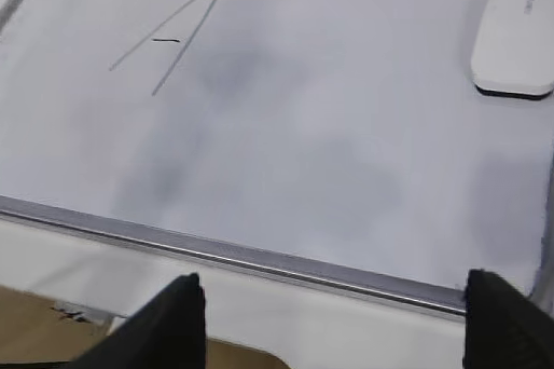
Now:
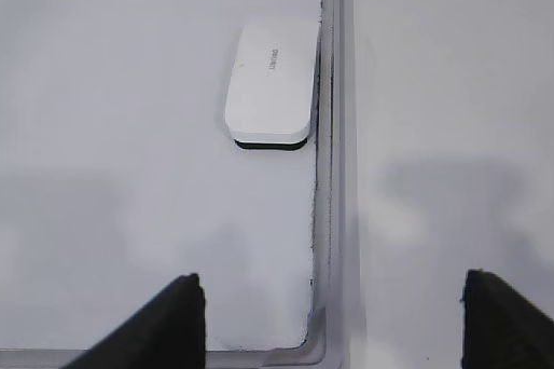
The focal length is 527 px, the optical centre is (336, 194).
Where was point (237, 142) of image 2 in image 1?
[479, 89]
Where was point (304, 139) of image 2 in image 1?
[551, 90]
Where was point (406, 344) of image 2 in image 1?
out of view
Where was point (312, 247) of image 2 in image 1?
[546, 205]
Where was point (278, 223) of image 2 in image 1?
[513, 176]
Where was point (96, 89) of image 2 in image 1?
[350, 25]
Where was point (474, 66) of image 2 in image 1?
out of view
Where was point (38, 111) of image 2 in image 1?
[302, 45]
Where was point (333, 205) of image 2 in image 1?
out of view
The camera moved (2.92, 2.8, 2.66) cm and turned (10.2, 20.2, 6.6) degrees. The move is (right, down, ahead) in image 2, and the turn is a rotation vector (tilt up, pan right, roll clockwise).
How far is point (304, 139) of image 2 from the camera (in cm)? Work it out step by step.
Same point in image 1: (551, 90)
Lens distortion: small
With the camera's turn undone = (551, 90) rotated by (-10.2, -20.2, -6.6) degrees = (345, 178)
Disparity in x = 345 - 304 = 41 px
Pixels from centre = 345 - 336 = 9 px
Depth = (focal length × move right - pixels from centre × move ahead) / disparity = (527 × 2.92 - 9 × 2.66) / 41 = (1538.84 - 23.94) / 41 = 1514.9 / 41 = 36.9 cm
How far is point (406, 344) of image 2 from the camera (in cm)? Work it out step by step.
Same point in image 1: out of view, so can't triangulate
Depth ≈ 30.7 cm
